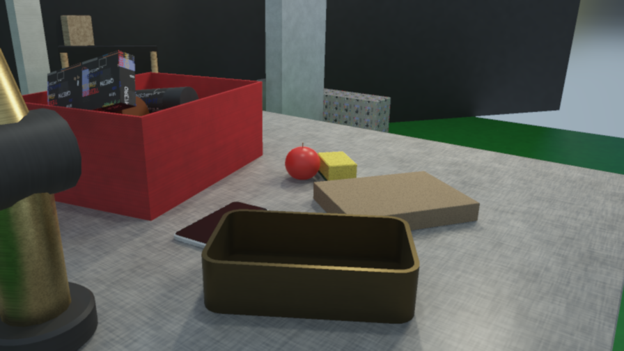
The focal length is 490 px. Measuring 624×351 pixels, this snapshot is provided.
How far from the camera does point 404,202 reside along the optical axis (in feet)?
2.655

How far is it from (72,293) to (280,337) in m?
0.231

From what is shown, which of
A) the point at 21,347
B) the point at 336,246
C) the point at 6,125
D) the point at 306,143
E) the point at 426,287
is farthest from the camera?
the point at 306,143

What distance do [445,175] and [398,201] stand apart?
27.4 centimetres

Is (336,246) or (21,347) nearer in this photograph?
(21,347)

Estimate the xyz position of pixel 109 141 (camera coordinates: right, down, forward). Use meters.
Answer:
(-0.318, -0.054, 0.776)

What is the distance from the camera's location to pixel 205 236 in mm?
730

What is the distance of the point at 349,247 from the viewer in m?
0.688

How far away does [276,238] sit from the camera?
69.0cm

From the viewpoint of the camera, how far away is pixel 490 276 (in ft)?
2.152

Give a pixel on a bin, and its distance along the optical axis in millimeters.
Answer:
(311, 282), 544 millimeters

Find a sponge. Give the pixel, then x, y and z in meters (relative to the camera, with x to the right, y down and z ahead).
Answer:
(336, 166), at (0.048, -0.018, 0.962)

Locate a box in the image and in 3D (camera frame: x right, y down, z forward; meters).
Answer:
(398, 199), at (0.144, 0.040, 0.820)

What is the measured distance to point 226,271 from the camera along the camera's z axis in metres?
0.546

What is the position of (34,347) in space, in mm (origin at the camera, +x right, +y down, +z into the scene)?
(-262, 163, 466)

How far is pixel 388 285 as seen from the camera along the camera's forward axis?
1.768ft

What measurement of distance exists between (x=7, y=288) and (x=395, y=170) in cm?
77.1

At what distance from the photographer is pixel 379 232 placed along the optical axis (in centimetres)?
67.7

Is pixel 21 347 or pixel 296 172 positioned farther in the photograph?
pixel 296 172

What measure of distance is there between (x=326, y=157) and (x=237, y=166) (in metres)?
0.191
